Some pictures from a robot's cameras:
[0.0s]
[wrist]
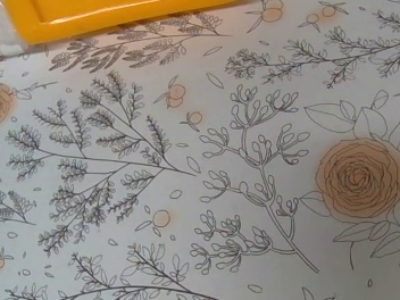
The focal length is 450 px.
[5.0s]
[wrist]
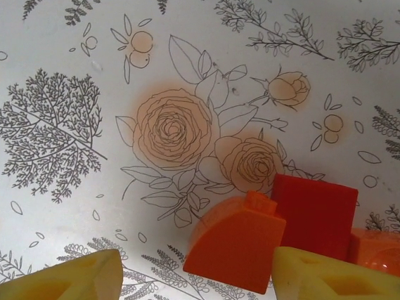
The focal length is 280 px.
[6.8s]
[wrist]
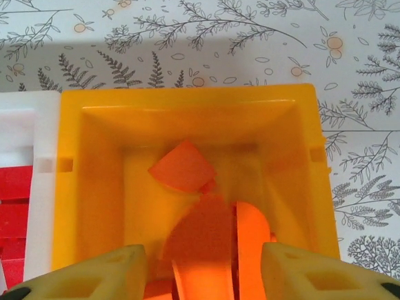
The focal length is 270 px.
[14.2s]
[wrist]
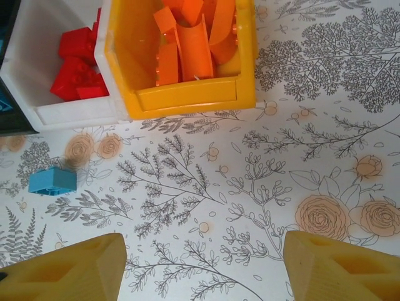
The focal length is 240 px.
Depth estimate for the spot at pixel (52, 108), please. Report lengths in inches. 9.9 inches
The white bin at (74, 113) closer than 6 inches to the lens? no
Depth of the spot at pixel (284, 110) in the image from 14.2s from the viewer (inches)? 8.9 inches
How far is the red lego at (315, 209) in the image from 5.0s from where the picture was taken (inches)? 4.4 inches
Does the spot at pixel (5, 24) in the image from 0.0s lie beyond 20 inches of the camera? no
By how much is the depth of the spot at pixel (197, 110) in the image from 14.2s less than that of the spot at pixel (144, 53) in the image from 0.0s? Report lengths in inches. 1.7 inches
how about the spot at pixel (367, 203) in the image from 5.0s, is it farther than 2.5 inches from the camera yes
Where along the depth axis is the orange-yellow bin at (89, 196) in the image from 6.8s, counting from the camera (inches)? 5.0 inches
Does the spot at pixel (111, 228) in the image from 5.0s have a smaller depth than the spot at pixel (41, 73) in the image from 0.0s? yes
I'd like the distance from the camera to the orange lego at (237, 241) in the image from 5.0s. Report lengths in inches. 4.0 inches
